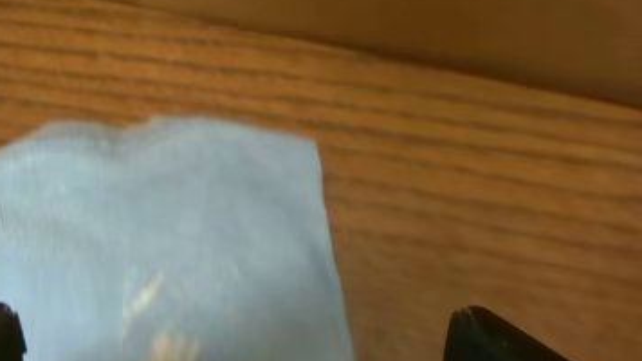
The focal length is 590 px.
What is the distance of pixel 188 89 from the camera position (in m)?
0.201

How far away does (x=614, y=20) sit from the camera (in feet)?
0.634

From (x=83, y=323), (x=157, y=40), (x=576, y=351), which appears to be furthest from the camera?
(x=157, y=40)

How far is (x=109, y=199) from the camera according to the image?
0.177 m

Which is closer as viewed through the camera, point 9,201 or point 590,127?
point 9,201

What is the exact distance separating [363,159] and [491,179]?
0.140ft

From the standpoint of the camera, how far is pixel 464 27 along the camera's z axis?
20.4cm

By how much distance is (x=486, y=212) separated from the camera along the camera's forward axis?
200mm

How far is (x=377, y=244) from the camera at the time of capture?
0.190 m

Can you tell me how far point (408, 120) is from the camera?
0.209 metres

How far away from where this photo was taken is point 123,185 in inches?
7.04

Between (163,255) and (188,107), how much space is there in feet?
0.176

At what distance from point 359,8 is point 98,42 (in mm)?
95

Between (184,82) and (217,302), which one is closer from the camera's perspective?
(217,302)

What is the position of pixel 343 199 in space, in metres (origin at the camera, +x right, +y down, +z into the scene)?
(0.007, 0.006, 0.194)

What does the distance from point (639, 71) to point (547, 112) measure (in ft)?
0.107

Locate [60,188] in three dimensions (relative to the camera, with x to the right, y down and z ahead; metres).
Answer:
(-0.081, 0.003, 0.173)

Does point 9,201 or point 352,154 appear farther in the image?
point 352,154

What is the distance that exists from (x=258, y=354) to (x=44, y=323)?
0.203 ft

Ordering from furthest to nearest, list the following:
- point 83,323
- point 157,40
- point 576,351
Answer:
point 157,40, point 576,351, point 83,323

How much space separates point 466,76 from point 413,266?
7.5 cm

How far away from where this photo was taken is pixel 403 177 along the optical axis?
200mm

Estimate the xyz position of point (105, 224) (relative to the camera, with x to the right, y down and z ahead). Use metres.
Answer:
(-0.066, 0.014, 0.174)
